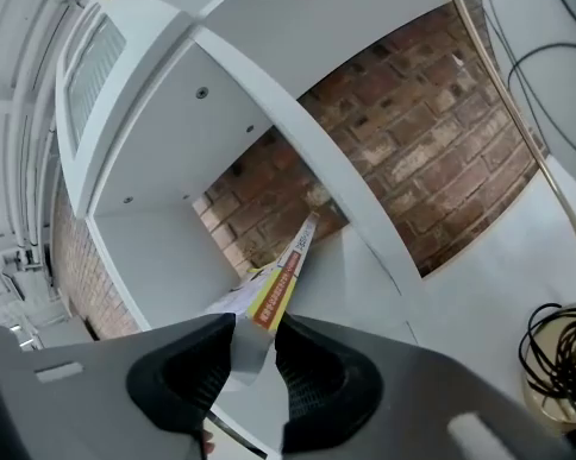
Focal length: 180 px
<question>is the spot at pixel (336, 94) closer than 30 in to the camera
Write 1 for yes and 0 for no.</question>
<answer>1</answer>
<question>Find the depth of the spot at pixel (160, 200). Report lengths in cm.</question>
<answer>26.6</answer>
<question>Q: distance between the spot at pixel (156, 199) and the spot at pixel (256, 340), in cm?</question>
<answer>29.0</answer>
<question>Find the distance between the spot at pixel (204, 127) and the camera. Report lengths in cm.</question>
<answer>19.9</answer>
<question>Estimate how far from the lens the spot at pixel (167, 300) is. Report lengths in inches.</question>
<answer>8.5</answer>
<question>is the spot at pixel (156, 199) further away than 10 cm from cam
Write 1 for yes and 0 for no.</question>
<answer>1</answer>
